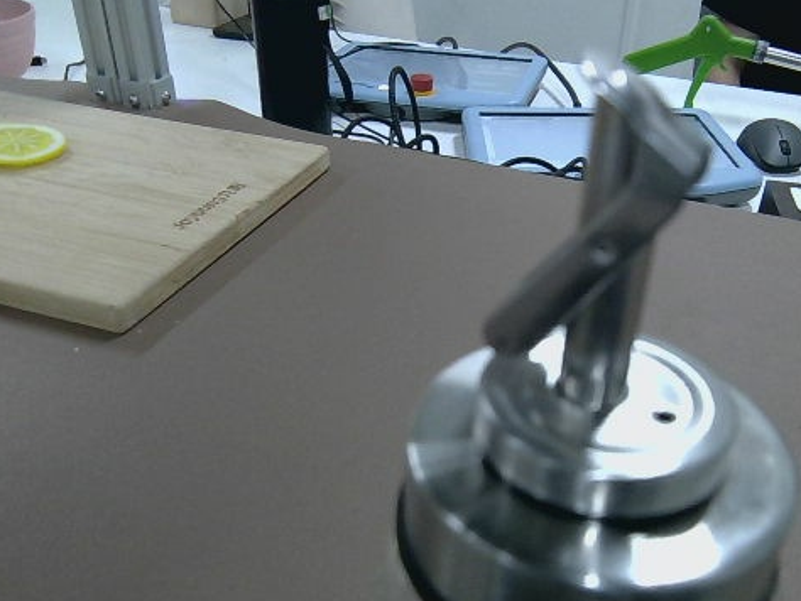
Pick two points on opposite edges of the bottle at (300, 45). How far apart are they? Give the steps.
Physical size ≈ 7.0 cm
Opposite edges: (256, 49), (329, 43)
Size in pixels = sqrt((329 - 256)^2 + (49 - 43)^2) = 73 px
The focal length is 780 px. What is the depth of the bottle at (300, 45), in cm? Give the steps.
Depth = focal length * physical size / size in pixels = 780 * 7.0 / 73 = 74.8 cm
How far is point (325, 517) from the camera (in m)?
0.30
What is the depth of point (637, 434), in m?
0.09
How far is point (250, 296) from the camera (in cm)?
43.4
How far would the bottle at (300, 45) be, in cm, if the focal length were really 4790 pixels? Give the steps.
Depth = focal length * physical size / size in pixels = 4790 * 7.0 / 73 = 459.3 cm
